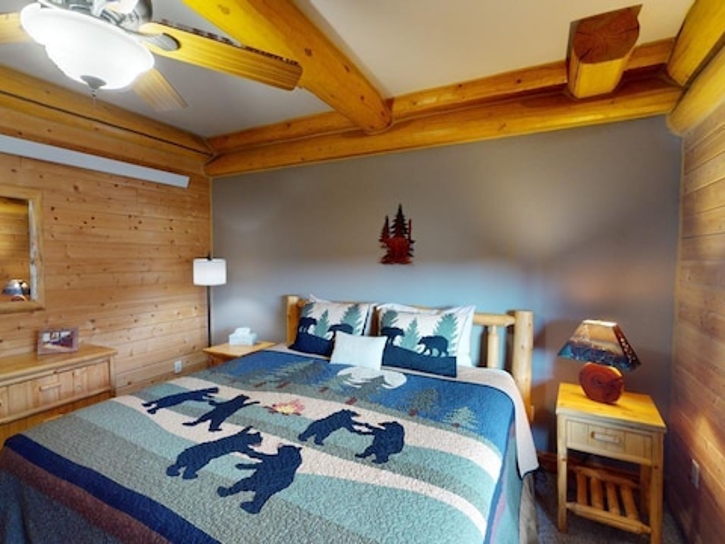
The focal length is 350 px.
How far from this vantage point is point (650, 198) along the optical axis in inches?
80.9

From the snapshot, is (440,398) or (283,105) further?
(283,105)

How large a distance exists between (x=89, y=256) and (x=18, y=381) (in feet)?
3.49

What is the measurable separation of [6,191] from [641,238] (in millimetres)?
3991

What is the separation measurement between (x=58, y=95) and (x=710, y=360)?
13.5ft

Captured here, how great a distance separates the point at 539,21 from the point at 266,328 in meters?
3.06

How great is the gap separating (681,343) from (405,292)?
5.47 ft

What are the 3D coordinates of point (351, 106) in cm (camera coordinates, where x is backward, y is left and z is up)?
(-218, 7, 103)

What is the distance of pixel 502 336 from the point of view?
240 centimetres

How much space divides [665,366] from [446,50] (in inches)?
87.0

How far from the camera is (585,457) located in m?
2.17

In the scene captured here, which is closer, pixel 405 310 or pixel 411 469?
pixel 411 469

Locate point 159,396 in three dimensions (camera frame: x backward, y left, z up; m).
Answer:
(-1.78, 1.03, -0.63)

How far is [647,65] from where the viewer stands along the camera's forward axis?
1868 mm

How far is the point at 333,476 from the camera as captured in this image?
114cm

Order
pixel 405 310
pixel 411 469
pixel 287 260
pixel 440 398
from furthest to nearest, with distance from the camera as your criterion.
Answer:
pixel 287 260, pixel 405 310, pixel 440 398, pixel 411 469

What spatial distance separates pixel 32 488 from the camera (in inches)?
48.6

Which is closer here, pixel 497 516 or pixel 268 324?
pixel 497 516

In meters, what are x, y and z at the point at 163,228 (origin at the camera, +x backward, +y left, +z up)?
(-3.27, 1.85, 0.40)

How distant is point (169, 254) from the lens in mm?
3334

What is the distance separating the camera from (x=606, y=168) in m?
2.15

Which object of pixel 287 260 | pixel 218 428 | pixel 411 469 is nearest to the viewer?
pixel 411 469

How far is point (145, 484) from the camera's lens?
3.64 feet
